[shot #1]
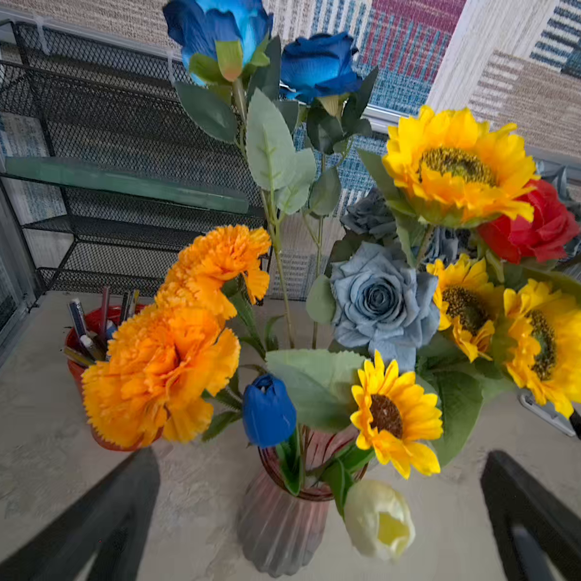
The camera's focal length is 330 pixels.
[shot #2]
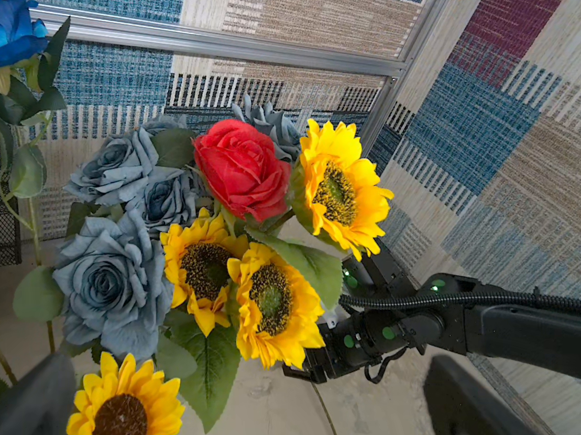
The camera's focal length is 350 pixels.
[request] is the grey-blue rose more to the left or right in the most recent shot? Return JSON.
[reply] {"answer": "left"}
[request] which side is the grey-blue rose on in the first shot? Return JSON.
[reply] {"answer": "right"}
